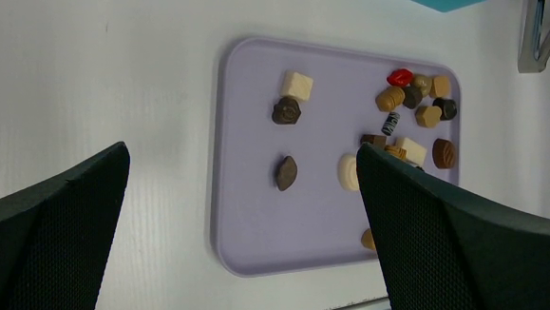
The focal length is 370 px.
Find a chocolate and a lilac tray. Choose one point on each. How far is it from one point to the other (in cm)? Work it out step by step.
Chocolate: pixel (286, 110), depth ≈ 34.9 cm
Lilac tray: pixel (270, 230), depth ≈ 35.5 cm
Gap across the image ≈ 11.5 cm
Depth gap = 35.5 - 34.9 = 0.6 cm
Total distance = √(gap across the image² + depth gap²) = √(11.5² + 0.6²) = 11.5 cm
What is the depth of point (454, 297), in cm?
8.1
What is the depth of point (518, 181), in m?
0.512
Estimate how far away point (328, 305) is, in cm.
38.2
